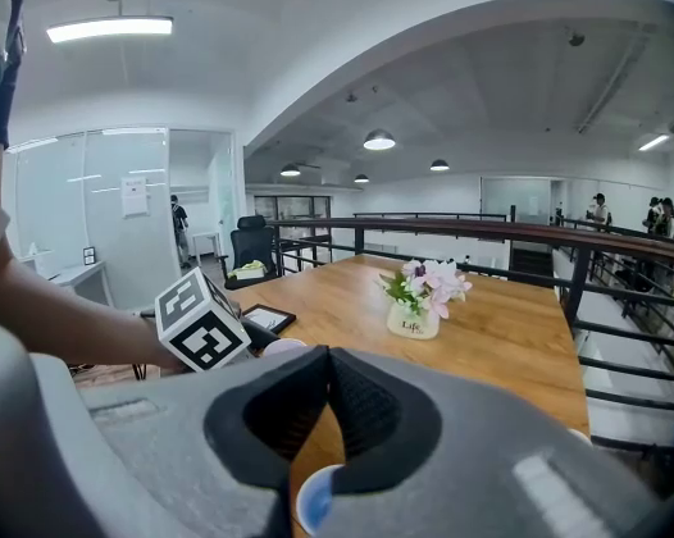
**Question:** What's the spatial distance between the spot at pixel [435, 92] and the spot at pixel [271, 187], in metres? A rough figure will do.
**Answer:** 4.7 metres.

**Question:** Give me the depth of the spot at pixel [310, 297]. I need it in metres. A rough figure will do.
**Answer:** 0.7 metres.

**Question:** Depth estimate for the spot at pixel [435, 92], please. I need it in metres. A rough figure will do.
**Answer:** 2.7 metres.

**Question:** I wonder if the spot at pixel [345, 273] is further away from the camera than the spot at pixel [271, 187]. Return a boolean.
**Answer:** False

**Question:** Okay, the spot at pixel [442, 244] versus the spot at pixel [379, 305]: which one's closer to the camera?
**Answer:** The spot at pixel [379, 305].

